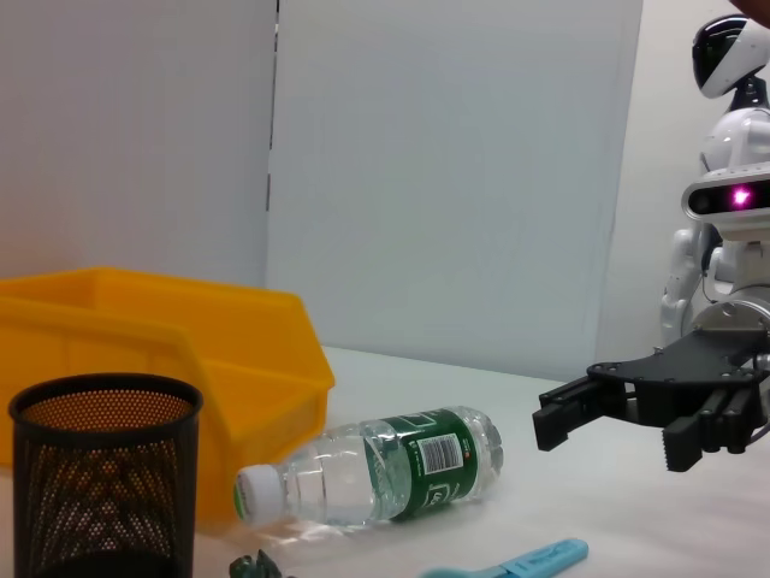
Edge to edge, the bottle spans 2.3 in.
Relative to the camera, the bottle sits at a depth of 17.2 in.
